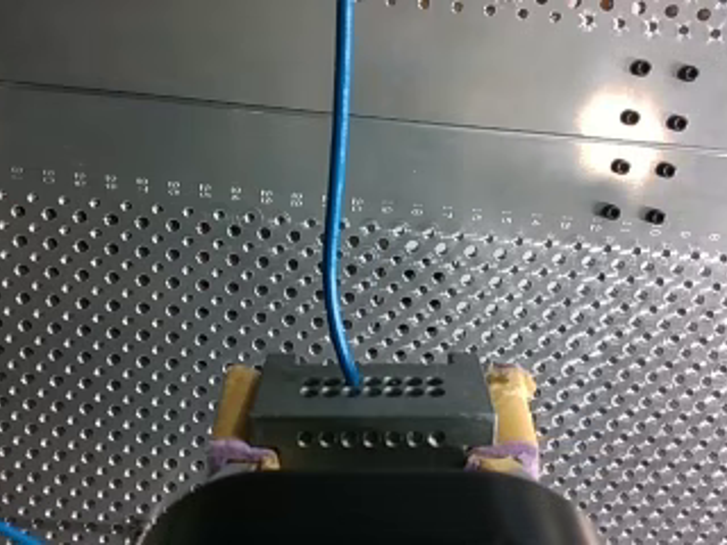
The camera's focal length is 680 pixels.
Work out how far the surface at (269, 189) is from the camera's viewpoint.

~44.7 cm

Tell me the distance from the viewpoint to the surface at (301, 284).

~46.6 cm

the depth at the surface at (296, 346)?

~47.8 cm

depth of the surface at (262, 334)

~47.6 cm

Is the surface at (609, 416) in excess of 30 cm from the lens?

yes

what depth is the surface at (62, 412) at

~49.1 cm

